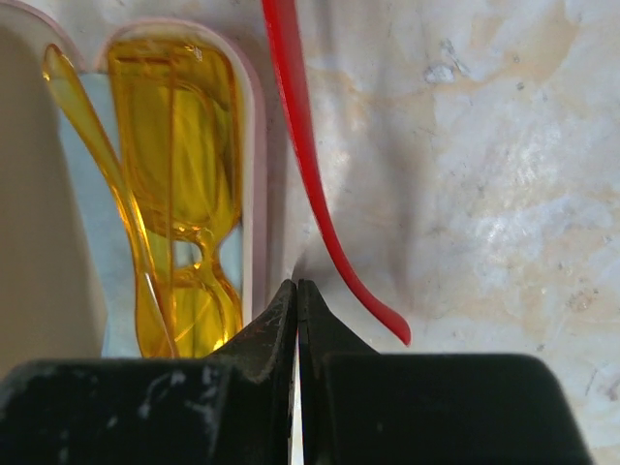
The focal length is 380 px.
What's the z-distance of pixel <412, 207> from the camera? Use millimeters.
Around 129 millimeters.
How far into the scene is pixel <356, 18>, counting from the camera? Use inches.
Around 4.4 inches.
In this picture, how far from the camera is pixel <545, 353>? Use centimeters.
Around 13.4 centimeters.
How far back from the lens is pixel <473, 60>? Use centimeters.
Around 10.8 centimeters.
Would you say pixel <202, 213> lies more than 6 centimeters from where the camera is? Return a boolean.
True
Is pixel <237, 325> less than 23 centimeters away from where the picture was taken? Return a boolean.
True
